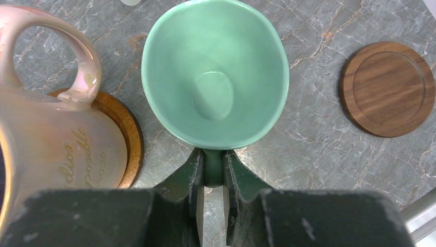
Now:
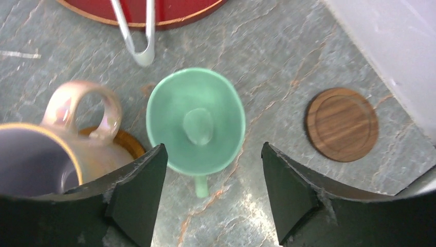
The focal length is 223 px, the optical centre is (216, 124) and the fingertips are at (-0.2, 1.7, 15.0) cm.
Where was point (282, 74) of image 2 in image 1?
[312, 23]
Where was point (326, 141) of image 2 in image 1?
[365, 110]
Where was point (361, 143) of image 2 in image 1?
[410, 114]
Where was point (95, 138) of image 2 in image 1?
[66, 101]
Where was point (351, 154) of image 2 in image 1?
[397, 127]
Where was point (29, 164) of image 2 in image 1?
out of view
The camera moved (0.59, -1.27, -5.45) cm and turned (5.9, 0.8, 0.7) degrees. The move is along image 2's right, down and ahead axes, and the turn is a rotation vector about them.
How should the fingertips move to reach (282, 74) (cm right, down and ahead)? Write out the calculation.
Match in image 1: (312, 23)
Lens distortion: small
Corrected for the turn = (312, 23) rotated by (-5.9, -0.8, -0.7) degrees = (304, 49)
Disparity in y = 49 - 74 = -25 px
Pixels from centre = 49 - 124 = -75 px
Depth = (focal length × move down - pixels from centre × move ahead) / disparity = (223 × (-1.27) - (-75) × (-5.45)) / (-25) = (-283.21 - 408.75) / (-25) = -691.96 / (-25) = 27.7 cm
Right of the camera = (x - centre x) × depth / focal length = (282 - 216) × 27.7 / 223 = 8.2 cm
Down from the camera = (y - centre y) × depth / focal length = (74 - 124) × 27.7 / 223 = -6.2 cm
From the fingertips = (right, down, depth) - fingertips = (8.2, -6.2, 27.7) - (-0.2, 1.7, 15.0) = (8.4, -7.9, 12.7) cm
Is that point where the fingertips would close? no
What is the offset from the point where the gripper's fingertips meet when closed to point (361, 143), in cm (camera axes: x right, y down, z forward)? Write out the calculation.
Match in image 1: (410, 114)
Lens distortion: small
Corrected for the turn = (410, 114) rotated by (-5.9, -0.8, -0.7) degrees = (405, 135)
Disparity in x = 405 - 361 = 44 px
Pixels from centre = 405 - 216 = 189 px
Depth = (focal length × move right - pixels from centre × move ahead) / disparity = (223 × 0.59 - 189 × (-5.45)) / 44 = (131.57 - (-1030.05)) / 44 = 1161.62 / 44 = 26.4 cm
Right of the camera = (x - centre x) × depth / focal length = (361 - 216) × 26.4 / 223 = 17.2 cm
Down from the camera = (y - centre y) × depth / focal length = (143 - 124) × 26.4 / 223 = 2.2 cm
From the fingertips = (right, down, depth) - fingertips = (17.2, 2.2, 26.4) - (-0.2, 1.7, 15.0) = (17.4, 0.5, 11.4) cm
Is that point where the fingertips would close? no
